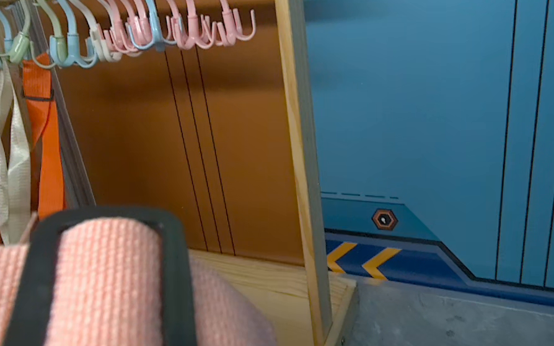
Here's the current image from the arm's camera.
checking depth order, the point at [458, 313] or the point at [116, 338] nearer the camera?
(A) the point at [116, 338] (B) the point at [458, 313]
A
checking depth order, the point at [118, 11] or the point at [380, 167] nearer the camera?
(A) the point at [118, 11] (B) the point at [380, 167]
A
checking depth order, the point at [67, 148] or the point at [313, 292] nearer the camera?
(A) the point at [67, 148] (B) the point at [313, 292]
B
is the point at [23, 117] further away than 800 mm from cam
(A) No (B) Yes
A
